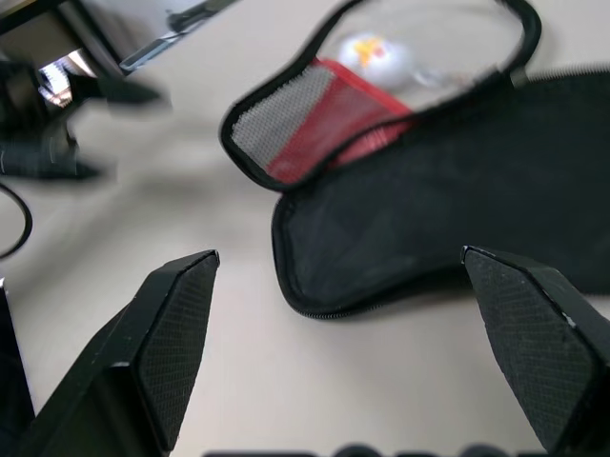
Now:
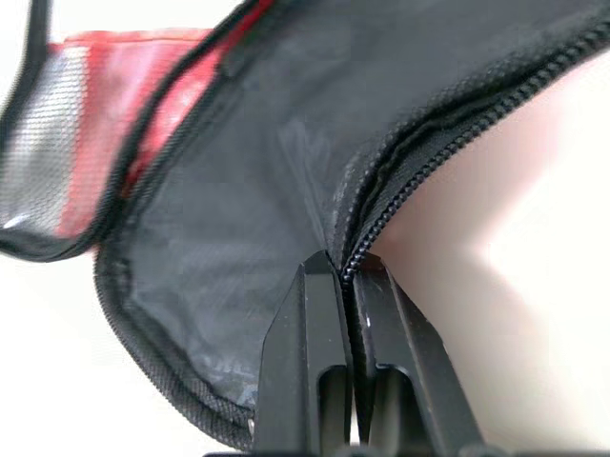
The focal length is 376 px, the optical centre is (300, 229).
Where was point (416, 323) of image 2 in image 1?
on the gripper
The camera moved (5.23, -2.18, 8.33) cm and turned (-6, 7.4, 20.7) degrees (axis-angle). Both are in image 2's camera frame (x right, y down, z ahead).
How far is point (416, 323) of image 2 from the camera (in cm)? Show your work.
Match in image 1: it moves with the camera, so can't triangulate
Depth by eye ≈ 6.7 cm
